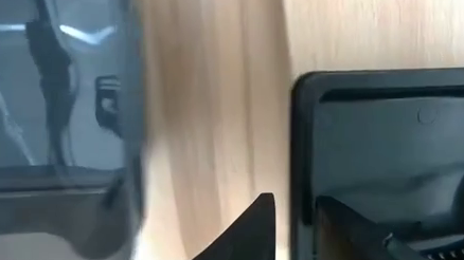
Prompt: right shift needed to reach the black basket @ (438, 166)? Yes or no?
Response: Yes

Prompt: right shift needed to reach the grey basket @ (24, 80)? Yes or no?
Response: No

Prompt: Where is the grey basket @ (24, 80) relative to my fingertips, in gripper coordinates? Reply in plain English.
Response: The hand-frame displacement from the fingertips to the grey basket @ (24, 80) is 13.4 cm to the left, 2.6 cm up and 7.7 cm forward.

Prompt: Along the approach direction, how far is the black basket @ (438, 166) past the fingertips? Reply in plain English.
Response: The approach-axis offset between the TCP and the black basket @ (438, 166) is 9.2 cm.

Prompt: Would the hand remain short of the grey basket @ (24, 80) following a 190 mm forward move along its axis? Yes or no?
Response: No

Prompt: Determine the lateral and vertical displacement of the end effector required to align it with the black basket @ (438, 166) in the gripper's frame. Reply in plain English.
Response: To center the black basket @ (438, 166) on the tool axis, the gripper moves 9.2 cm to the right and 2.8 cm down.

